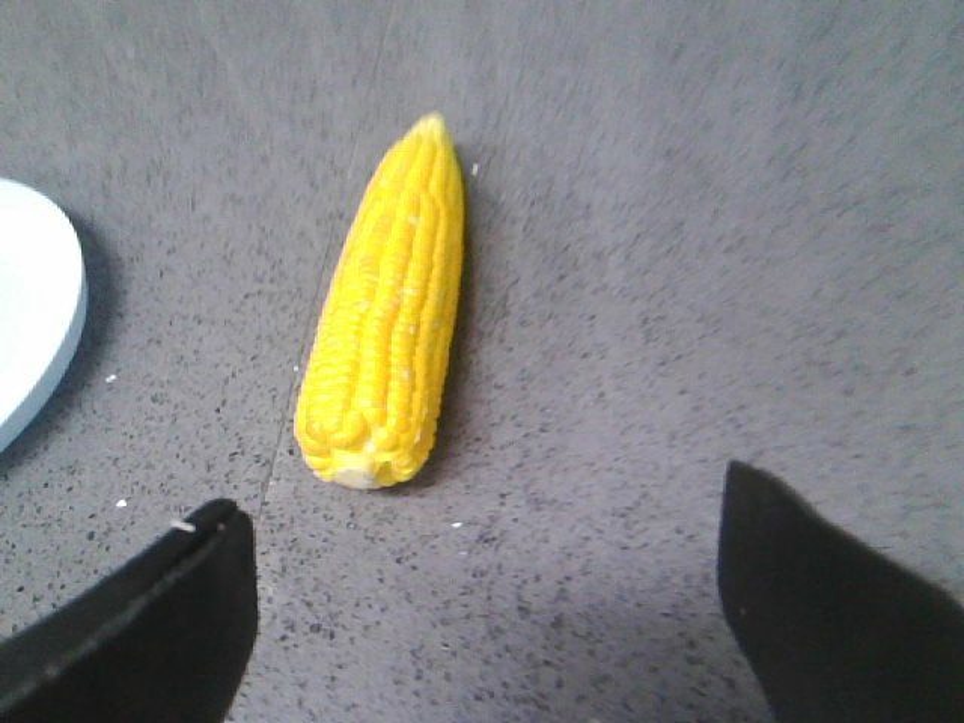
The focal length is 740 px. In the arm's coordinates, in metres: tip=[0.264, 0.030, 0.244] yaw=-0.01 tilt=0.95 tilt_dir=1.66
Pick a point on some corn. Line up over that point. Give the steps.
Corn: at (369, 402)
Going straight down, the gripper lands at: (557, 690)
Error right in the image ~ -0.051 m
Error up in the image ~ 0.077 m
Image right, in the arm's axes = (cos(yaw), sin(yaw)) = (cos(-0.01), sin(-0.01)) = (1.000, -0.010)
Image up, in the arm's axes = (-sin(yaw), cos(yaw)) = (0.010, 1.000)
Move = error right * image right + error up * image up = -0.051 * (1.000, -0.010) + 0.077 * (0.010, 1.000) = (-0.050, 0.078) m
New position = tip + move = (0.264, 0.030) + (-0.050, 0.078) = (0.214, 0.108) m
Distance to move = sqrt((-0.050)**2 + 0.078**2) = 0.093 m
Lined up already (within 0.02 m)? 0.093 >= 0.02, so no
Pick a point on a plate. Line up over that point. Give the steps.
Plate: at (41, 262)
Going straight down, the gripper lands at: (557, 690)
Error right in the image ~ -0.221 m
Error up in the image ~ 0.182 m
Image right, in the arm's axes = (cos(yaw), sin(yaw)) = (cos(-0.01), sin(-0.01)) = (1.000, -0.010)
Image up, in the arm's axes = (-sin(yaw), cos(yaw)) = (0.010, 1.000)
Move = error right * image right + error up * image up = -0.221 * (1.000, -0.010) + 0.182 * (0.010, 1.000) = (-0.219, 0.184) m
New position = tip + move = (0.264, 0.030) + (-0.219, 0.184) = (0.045, 0.214) m
Distance to move = sqrt((-0.219)**2 + 0.184**2) = 0.286 m
Lined up already (within 0.02 m)? 0.286 >= 0.02, so no
